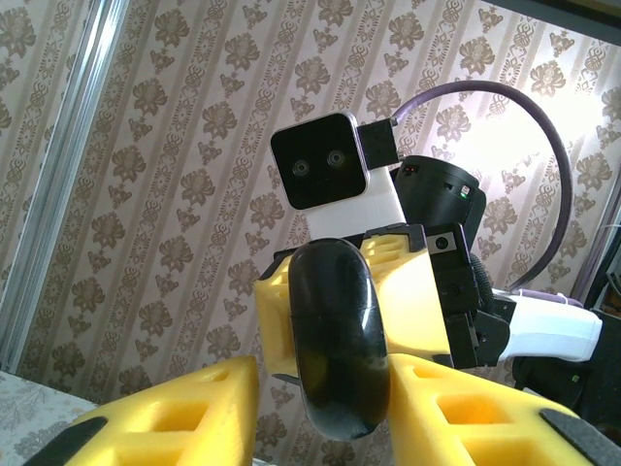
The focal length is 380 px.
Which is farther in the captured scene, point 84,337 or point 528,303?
point 84,337

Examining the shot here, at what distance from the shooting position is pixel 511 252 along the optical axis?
0.726 m

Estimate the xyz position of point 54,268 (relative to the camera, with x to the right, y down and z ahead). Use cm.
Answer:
(-51.1, 6.9, 73.9)

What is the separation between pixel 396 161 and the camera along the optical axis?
0.190m

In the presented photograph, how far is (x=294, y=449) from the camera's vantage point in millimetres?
739

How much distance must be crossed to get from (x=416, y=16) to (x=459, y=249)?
0.684 metres

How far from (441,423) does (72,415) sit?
2.505ft

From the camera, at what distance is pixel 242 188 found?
0.726 meters

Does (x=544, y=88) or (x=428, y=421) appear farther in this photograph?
(x=544, y=88)

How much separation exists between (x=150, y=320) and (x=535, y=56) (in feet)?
2.941

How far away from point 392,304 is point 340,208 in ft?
0.308

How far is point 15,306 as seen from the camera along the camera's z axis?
0.718 m

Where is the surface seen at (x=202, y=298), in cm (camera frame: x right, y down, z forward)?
(-21.7, 12.6, 73.4)

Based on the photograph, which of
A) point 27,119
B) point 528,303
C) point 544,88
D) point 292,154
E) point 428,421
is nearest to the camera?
point 428,421

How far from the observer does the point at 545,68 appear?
0.710 m

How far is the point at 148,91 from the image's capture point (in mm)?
722

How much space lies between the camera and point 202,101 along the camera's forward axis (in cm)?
72.1

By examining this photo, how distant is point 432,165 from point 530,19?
66.6 cm

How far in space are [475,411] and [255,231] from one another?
0.675m

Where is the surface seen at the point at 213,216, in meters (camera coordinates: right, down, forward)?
(-0.192, -0.034, 0.729)

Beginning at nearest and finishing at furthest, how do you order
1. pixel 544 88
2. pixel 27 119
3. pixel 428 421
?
pixel 428 421
pixel 27 119
pixel 544 88

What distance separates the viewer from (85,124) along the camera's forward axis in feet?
2.354

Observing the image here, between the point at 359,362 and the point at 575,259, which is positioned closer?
the point at 359,362
